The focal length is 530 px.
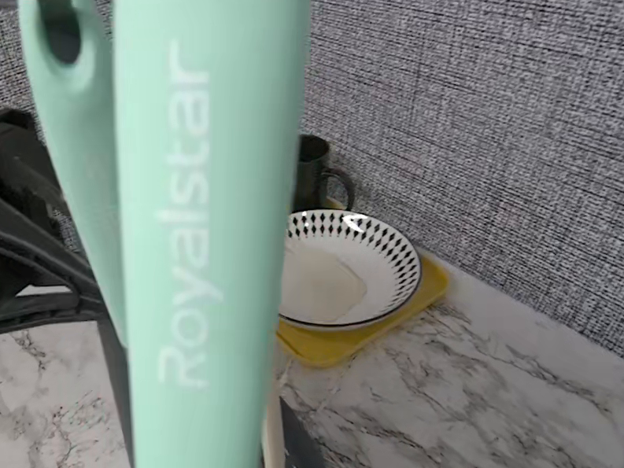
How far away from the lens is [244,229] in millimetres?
47

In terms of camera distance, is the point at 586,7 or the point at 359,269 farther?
the point at 359,269

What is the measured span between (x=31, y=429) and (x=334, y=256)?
1.351 feet

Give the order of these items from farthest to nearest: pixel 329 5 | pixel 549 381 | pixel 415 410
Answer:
1. pixel 329 5
2. pixel 549 381
3. pixel 415 410

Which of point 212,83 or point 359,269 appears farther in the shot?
point 359,269

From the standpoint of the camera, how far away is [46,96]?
0.073m

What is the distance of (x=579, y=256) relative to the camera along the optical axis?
62.7cm

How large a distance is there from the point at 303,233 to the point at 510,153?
242mm

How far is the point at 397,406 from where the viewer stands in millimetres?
540

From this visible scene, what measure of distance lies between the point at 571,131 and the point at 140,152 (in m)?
0.614

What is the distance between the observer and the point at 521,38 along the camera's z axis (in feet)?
1.988

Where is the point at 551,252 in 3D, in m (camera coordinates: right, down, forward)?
(0.246, 0.024, 0.647)

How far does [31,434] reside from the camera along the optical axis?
48.2 cm

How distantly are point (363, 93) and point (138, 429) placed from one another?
75.1 cm

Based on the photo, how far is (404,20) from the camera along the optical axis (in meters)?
0.695

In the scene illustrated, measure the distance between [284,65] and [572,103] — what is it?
1.970ft

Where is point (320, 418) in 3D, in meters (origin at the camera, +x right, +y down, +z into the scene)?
(0.005, 0.172, 0.523)

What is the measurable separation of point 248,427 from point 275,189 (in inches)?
0.91

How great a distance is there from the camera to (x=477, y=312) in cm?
65.0

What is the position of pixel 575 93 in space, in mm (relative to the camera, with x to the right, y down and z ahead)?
(234, -116, 586)

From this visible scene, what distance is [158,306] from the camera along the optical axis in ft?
0.155

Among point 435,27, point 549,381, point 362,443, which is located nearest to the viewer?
point 362,443

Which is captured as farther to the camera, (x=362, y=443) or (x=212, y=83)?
(x=362, y=443)
